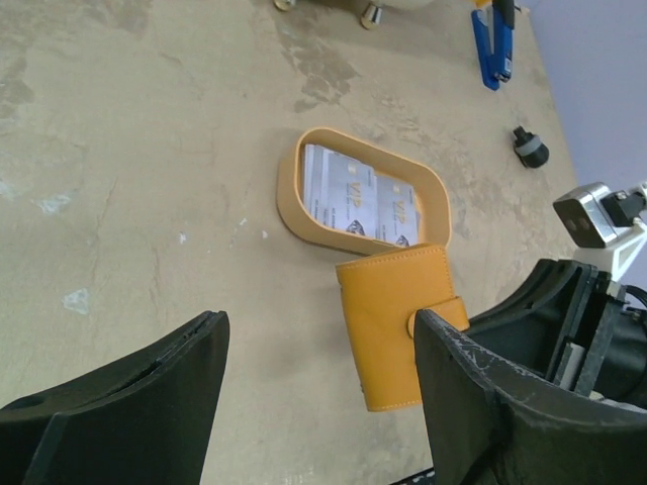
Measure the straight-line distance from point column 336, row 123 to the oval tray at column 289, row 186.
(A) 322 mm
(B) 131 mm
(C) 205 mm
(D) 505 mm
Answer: (B)
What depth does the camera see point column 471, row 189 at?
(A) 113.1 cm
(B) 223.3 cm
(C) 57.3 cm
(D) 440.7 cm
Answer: (C)
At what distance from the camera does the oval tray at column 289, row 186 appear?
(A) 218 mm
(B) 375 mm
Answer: (B)
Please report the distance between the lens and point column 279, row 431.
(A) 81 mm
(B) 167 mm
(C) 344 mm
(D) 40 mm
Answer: (C)
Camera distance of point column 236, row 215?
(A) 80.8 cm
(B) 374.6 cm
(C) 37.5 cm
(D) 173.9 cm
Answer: (C)
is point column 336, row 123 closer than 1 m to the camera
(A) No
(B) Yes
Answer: (B)
